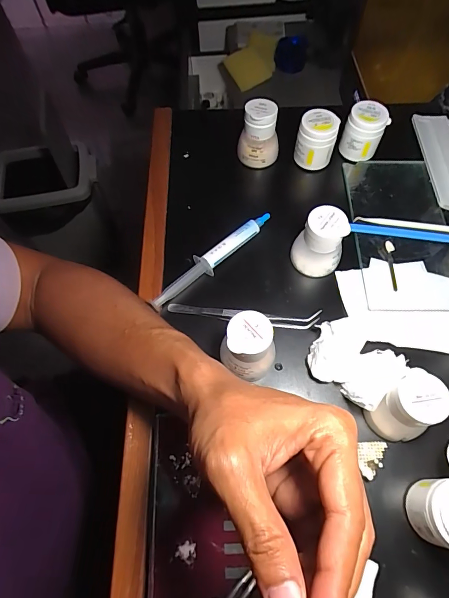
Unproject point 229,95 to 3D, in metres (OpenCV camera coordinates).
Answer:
(0.013, -0.545, 0.971)

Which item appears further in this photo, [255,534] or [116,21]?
[116,21]

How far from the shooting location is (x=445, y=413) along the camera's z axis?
0.858 ft

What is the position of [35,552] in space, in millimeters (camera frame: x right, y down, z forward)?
(-181, 244, 350)

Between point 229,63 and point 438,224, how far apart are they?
2.365 ft

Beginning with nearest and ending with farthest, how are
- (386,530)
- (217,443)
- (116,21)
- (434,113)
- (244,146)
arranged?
(217,443), (386,530), (244,146), (434,113), (116,21)

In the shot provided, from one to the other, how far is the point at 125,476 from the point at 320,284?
0.256 metres

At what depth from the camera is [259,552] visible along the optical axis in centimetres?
15.4

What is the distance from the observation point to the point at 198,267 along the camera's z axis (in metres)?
0.375

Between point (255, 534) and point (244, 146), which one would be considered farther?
point (244, 146)

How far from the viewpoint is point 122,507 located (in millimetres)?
288

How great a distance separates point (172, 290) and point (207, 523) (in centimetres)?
20.3

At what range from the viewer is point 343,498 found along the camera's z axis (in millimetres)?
165

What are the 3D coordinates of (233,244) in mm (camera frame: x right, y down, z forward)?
(9, -57, 383)

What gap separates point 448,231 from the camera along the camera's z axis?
0.390 metres

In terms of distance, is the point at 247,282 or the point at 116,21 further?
the point at 116,21

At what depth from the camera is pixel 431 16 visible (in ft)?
1.764

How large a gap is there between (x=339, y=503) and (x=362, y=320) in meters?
0.211

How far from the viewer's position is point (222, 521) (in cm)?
28.2

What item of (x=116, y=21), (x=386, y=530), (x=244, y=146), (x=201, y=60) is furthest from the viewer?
(x=116, y=21)

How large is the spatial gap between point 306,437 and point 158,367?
114mm

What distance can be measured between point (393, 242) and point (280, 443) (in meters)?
0.286

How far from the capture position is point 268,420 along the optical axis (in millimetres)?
189
